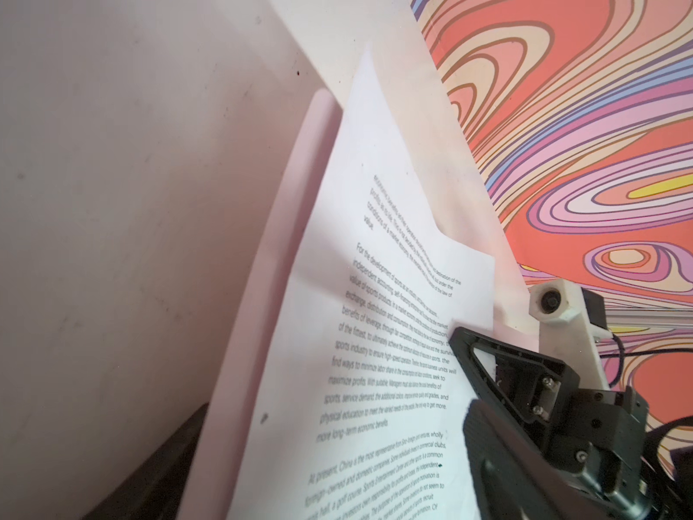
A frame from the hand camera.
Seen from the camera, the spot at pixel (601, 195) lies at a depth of 0.479 m.
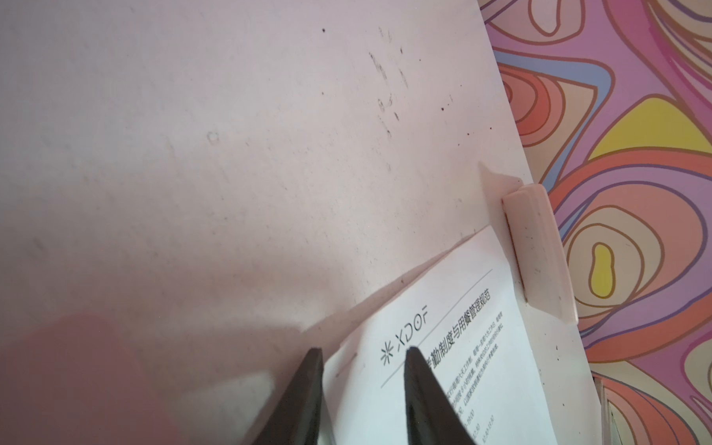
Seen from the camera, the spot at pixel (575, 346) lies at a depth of 0.387 m.
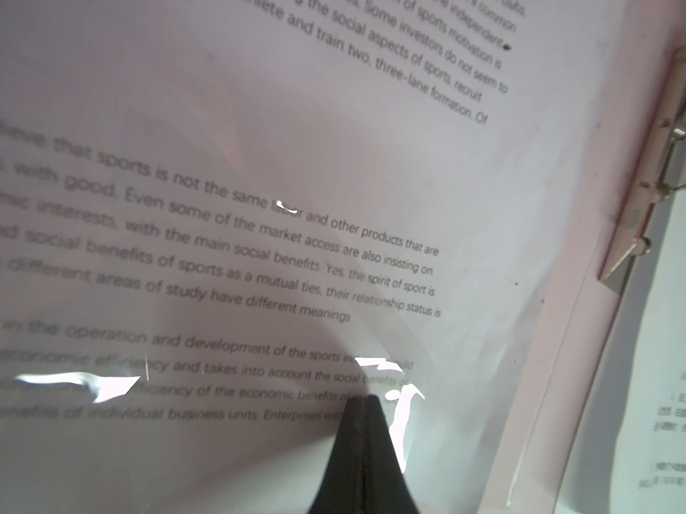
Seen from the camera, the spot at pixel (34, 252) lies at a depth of 0.067 m.
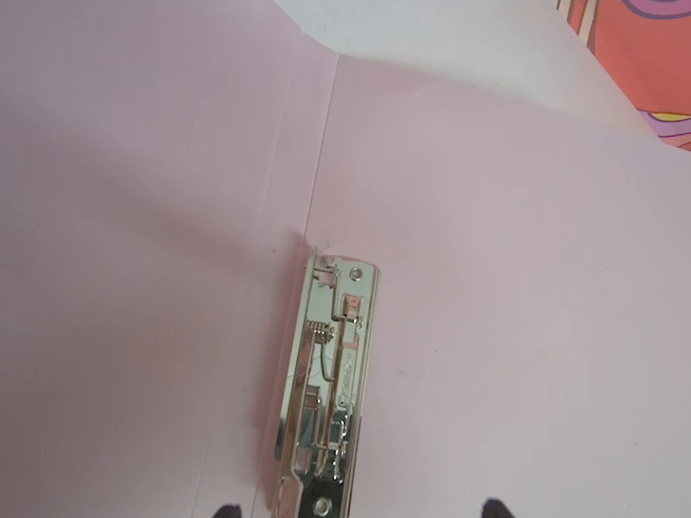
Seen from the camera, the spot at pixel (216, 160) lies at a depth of 0.170 m.
